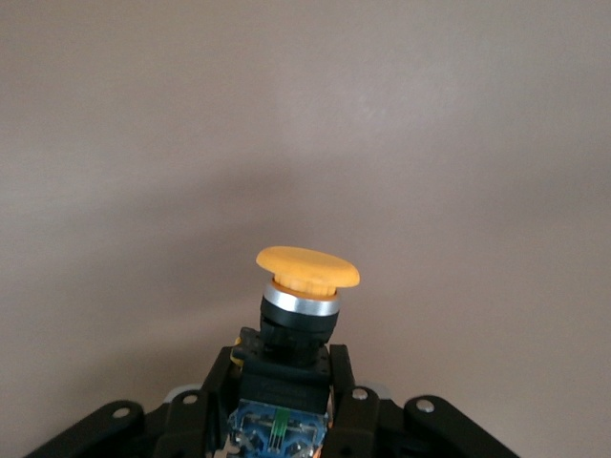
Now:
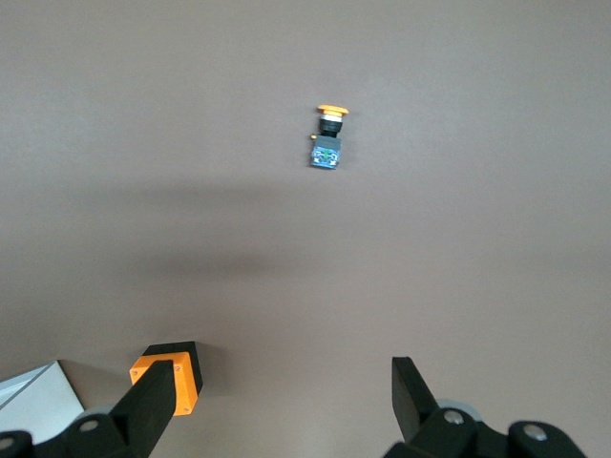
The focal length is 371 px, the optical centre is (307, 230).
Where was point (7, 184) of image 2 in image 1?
[81, 279]
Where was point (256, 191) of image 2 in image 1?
[369, 215]
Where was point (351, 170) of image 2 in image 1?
[482, 159]
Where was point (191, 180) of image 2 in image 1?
[288, 222]
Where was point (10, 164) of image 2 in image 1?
[80, 256]
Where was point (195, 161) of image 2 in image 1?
[288, 198]
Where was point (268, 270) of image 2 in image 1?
[402, 303]
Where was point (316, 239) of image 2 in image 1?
[453, 253]
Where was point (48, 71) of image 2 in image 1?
[94, 138]
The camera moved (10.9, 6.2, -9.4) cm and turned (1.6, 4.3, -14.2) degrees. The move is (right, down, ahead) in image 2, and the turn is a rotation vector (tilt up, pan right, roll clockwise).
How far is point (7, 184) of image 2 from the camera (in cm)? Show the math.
Match in image 1: (81, 279)
Lens distortion: small
Without the rotation = (81, 279) rotated by (-1.6, -4.3, 14.2) degrees = (34, 229)
Shift in y = 229 - 184 = 45 px
Pixels from centre = 229 - 230 = -1 px
Depth = (focal length * move down - pixels from centre * move ahead) / shift = (371 * 6.2 - (-1) * (-9.4)) / 45 = (2300.2 - 9.4) / 45 = 2290.8 / 45 = 50.9 cm
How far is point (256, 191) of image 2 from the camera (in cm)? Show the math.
Match in image 1: (369, 215)
Lens distortion: small
Without the rotation = (369, 215) rotated by (-1.6, -4.3, 14.2) degrees = (341, 237)
Shift in x = 341 - 256 = 85 px
Pixels from centre = 341 - 307 = 34 px
Depth = (focal length * move right - pixels from centre * move ahead) / shift = (371 * 10.9 - 34 * (-9.4)) / 85 = (4043.9 - (-319.6)) / 85 = 4363.5 / 85 = 51.3 cm
